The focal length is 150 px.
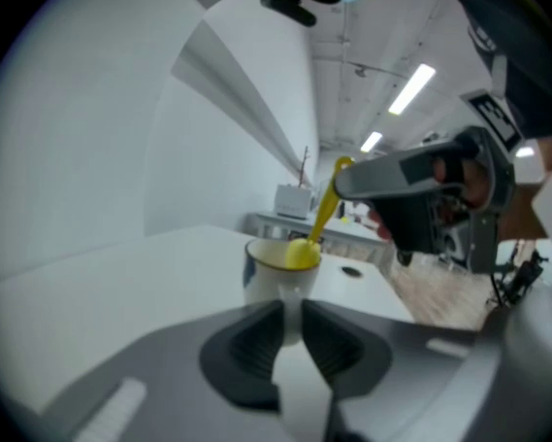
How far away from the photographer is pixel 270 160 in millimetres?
1439

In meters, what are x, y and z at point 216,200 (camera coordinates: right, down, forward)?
(-0.346, -0.120, 0.834)

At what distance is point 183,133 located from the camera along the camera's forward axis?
520 mm

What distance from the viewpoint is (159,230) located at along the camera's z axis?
0.519 m

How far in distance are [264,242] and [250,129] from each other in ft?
3.529

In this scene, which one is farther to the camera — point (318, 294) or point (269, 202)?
point (269, 202)

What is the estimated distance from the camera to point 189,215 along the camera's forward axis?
663 millimetres

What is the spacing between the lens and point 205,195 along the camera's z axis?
29.04 inches

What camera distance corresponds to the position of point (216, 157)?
2.457 feet

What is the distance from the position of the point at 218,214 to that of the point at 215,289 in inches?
29.28

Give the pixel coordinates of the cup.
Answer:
(273, 275)

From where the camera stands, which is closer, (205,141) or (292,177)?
(205,141)

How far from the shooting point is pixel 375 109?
2351 mm

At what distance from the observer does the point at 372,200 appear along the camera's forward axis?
0.116 meters

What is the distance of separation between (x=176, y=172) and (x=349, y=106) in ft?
12.172

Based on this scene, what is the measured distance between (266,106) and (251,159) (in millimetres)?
407

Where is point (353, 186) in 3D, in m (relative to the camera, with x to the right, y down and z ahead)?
(0.060, -0.028, 0.104)

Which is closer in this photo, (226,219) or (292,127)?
(226,219)
